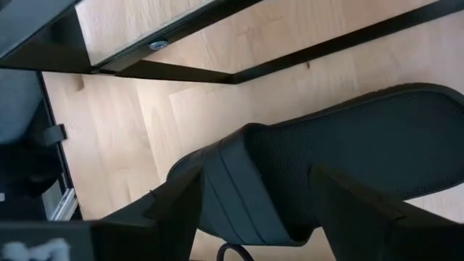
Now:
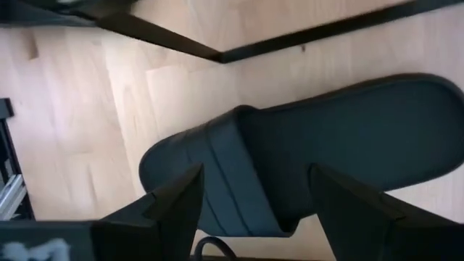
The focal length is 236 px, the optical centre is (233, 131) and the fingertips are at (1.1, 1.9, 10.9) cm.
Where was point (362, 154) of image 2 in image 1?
[369, 165]
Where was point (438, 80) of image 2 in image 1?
[440, 89]
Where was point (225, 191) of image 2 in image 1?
[238, 203]
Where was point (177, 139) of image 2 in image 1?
[196, 155]
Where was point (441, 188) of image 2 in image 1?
[461, 199]
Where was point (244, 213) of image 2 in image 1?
[257, 223]
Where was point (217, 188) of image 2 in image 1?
[232, 200]
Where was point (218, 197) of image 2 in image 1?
[233, 208]
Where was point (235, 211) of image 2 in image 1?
[248, 221]
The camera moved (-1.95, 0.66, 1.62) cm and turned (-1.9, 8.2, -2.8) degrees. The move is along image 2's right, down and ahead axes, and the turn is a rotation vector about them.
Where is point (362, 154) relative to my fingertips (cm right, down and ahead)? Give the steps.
In image 1: (369, 165)
Lens distortion: small
With the camera's turn undone = (369, 165) rotated by (1.9, -8.2, 2.8) degrees = (325, 160)
Shift in x = 325 - 362 = -37 px
Pixels from centre = 325 - 233 = 92 px
Depth = (focal length * move right - pixels from centre * move ahead) / shift = (236 * (-1.95) - 92 * 1.62) / (-37) = (-460.2 - 149.04) / (-37) = -609.24 / (-37) = 16.5 cm
Right of the camera = (x - centre x) * depth / focal length = (362 - 233) * 16.5 / 236 = 9.0 cm
Down from the camera = (y - centre y) * depth / focal length = (154 - 131) * 16.5 / 236 = 1.6 cm
Offset = (right, down, depth) - fingertips = (9.0, 1.6, 16.5) - (1.1, 1.9, 10.9) = (7.9, -0.3, 5.6) cm
Would the fingertips close on that exact spot? no
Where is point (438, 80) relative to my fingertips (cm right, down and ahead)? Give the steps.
In image 1: (440, 89)
Lens distortion: small
With the camera's turn undone = (440, 89) rotated by (1.9, -8.2, 2.8) degrees = (389, 94)
Shift in x = 389 - 438 = -49 px
Pixels from centre = 389 - 233 = 156 px
Depth = (focal length * move right - pixels from centre * move ahead) / shift = (236 * (-1.95) - 156 * 1.62) / (-49) = (-460.2 - 252.72) / (-49) = -712.92 / (-49) = 14.5 cm
Right of the camera = (x - centre x) * depth / focal length = (438 - 233) * 14.5 / 236 = 12.6 cm
Down from the camera = (y - centre y) * depth / focal length = (80 - 131) * 14.5 / 236 = -3.1 cm
Offset = (right, down, depth) - fingertips = (12.6, -3.1, 14.5) - (1.1, 1.9, 10.9) = (11.5, -5.0, 3.6) cm
Would the fingertips close on that exact spot? no
